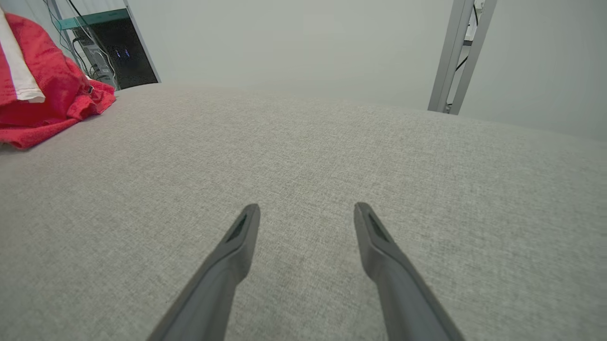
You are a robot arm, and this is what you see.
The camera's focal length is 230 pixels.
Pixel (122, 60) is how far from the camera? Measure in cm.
Roughly 120.4 centimetres.

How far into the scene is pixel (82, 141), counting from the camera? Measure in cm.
Roughly 26.0 centimetres.

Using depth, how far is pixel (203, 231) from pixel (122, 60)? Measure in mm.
Roughly 1514 millimetres.

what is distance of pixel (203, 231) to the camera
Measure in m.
Roughly 0.139 metres.

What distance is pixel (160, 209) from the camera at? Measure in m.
Roughly 0.157 metres.

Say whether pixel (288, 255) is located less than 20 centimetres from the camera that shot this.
Yes.

